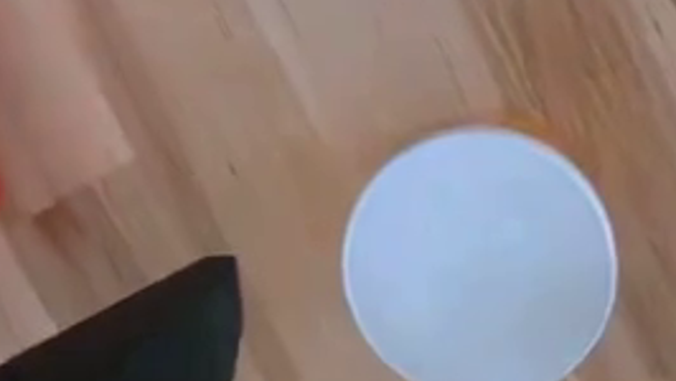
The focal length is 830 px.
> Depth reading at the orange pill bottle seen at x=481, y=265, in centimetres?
The depth is 13.1 cm.
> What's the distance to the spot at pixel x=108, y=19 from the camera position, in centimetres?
Depth: 21.0 cm.
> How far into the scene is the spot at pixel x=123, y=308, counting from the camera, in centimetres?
It's 9.3 cm away.
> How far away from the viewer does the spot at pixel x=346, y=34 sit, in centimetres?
It's roughly 19.6 cm from the lens.
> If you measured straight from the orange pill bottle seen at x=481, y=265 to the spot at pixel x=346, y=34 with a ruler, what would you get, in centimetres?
Somewhere around 8.4 cm.
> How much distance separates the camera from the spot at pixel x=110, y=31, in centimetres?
Looks like 21.1 cm.
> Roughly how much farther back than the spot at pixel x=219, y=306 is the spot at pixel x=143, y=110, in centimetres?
11.0 cm farther.
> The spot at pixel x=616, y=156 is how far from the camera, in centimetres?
It's roughly 18.6 cm from the lens.
